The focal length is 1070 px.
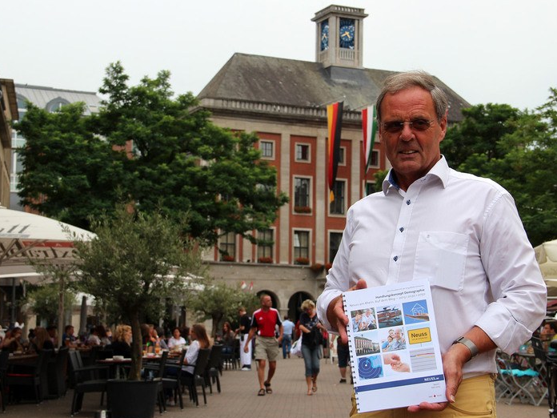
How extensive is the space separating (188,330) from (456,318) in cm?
2966

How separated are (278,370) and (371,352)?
33494 millimetres

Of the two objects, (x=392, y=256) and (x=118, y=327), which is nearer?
(x=392, y=256)

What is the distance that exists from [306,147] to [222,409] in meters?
60.8

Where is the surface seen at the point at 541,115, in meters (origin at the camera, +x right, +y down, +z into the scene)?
(9.40, -3.33, 38.01)

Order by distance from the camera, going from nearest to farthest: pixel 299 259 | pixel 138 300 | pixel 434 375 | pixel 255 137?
pixel 434 375, pixel 138 300, pixel 255 137, pixel 299 259

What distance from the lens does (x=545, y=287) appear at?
3.33 m

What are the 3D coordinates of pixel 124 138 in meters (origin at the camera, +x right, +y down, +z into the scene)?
(-6.74, -3.10, 46.70)

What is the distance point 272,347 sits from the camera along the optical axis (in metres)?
21.6

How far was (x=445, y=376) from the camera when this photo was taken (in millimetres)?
3103

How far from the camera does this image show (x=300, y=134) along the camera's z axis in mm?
78585

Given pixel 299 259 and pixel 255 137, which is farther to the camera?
pixel 299 259

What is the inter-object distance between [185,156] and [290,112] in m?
30.9

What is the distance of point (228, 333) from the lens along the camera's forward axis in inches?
1546

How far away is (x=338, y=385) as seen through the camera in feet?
86.2

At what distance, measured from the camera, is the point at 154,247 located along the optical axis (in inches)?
647

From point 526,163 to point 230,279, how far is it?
129 feet

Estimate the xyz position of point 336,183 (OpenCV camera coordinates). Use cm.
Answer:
(433, -188, 7941)

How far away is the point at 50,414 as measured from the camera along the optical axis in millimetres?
16960

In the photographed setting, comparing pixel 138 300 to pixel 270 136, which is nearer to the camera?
pixel 138 300

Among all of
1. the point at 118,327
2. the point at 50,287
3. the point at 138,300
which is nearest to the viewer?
the point at 138,300

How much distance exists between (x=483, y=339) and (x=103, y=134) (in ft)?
151

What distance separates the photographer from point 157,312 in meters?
16.9
